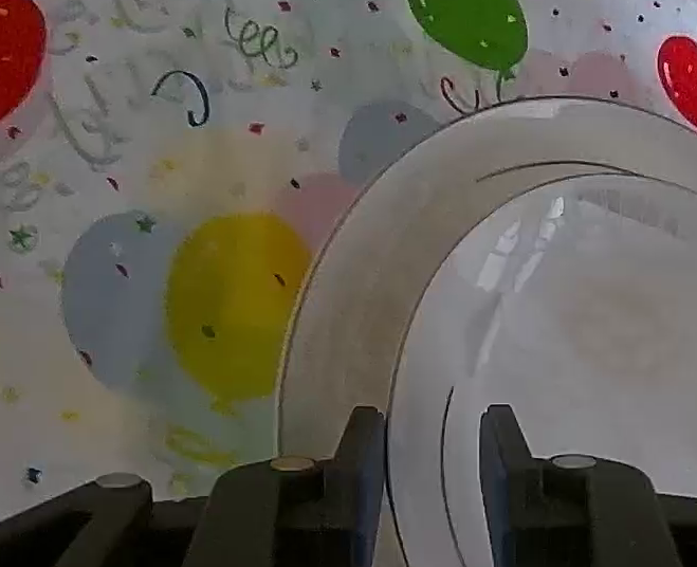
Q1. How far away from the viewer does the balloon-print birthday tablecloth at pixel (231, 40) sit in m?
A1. 0.229 m

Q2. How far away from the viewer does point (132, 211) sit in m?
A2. 0.204 m

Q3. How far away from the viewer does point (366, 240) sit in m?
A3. 0.176 m

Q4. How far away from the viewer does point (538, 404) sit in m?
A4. 0.186 m

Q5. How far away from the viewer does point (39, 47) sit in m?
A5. 0.209 m

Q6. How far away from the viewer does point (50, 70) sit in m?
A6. 0.208 m

